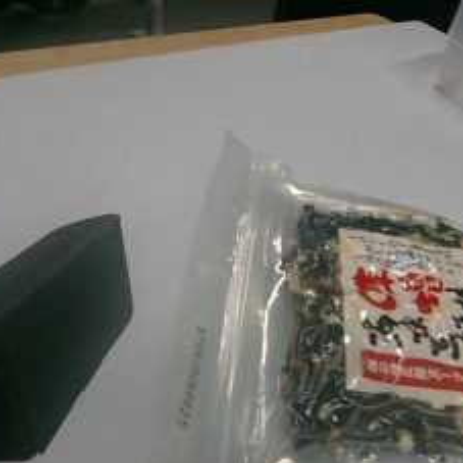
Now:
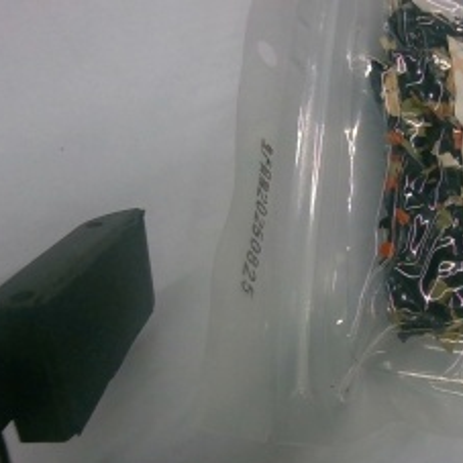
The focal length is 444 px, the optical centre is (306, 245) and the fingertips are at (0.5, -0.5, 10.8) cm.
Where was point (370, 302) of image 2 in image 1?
[278, 425]
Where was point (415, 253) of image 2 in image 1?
[307, 387]
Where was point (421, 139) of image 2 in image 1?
[313, 307]
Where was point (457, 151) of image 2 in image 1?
[339, 312]
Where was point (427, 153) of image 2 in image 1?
[317, 316]
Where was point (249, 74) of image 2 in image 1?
[190, 284]
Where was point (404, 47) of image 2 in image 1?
[305, 242]
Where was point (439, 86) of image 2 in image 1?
[329, 267]
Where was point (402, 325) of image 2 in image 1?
[297, 438]
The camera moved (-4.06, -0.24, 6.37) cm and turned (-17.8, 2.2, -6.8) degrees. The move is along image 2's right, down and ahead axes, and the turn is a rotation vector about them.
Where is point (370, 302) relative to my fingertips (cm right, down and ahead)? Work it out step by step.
In image 1: (278, 425)
Lens distortion: small
With the camera's turn undone = (278, 425) rotated by (17.8, -2.2, 6.8) degrees = (251, 274)
Disparity in x = 251 − 370 = -119 px
Pixels from centre = 251 − 306 = -55 px
Depth = (focal length × move right − pixels from centre × move ahead) ÷ disparity = (444 × (-4.06) − (-55) × 6.37) ÷ (-119) = (-1802.64 − (-350.35)) ÷ (-119) = -1452.29 ÷ (-119) = 12.2 cm
Right of the camera = (x − centre x) × depth ÷ focal length = (370 − 306) × 12.2 ÷ 444 = 1.8 cm
Down from the camera = (y − centre y) × depth ÷ focal length = (302 − 245) × 12.2 ÷ 444 = 1.6 cm
Offset = (right, down, depth) − fingertips = (1.8, 1.6, 12.2) − (0.5, -0.5, 10.8) = (1.3, 2.1, 1.4) cm
Between the fingers? no
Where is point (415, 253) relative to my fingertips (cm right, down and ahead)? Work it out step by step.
In image 1: (307, 387)
Lens distortion: small
With the camera's turn undone = (307, 387) rotated by (17.8, -2.2, 6.8) degrees = (282, 243)
Disparity in x = 282 − 415 = -133 px
Pixels from centre = 282 − 306 = -24 px
Depth = (focal length × move right − pixels from centre × move ahead) ÷ disparity = (444 × (-4.06) − (-24) × 6.37) ÷ (-133) = (-1802.64 − (-152.88)) ÷ (-133) = -1649.76 ÷ (-133) = 12.4 cm
Right of the camera = (x − centre x) × depth ÷ focal length = (415 − 306) × 12.4 ÷ 444 = 3.0 cm
Down from the camera = (y − centre y) × depth ÷ focal length = (253 − 245) × 12.4 ÷ 444 = 0.2 cm
Offset = (right, down, depth) − fingertips = (3.0, 0.2, 12.4) − (0.5, -0.5, 10.8) = (2.5, 0.7, 1.6) cm
Between the fingers? maybe
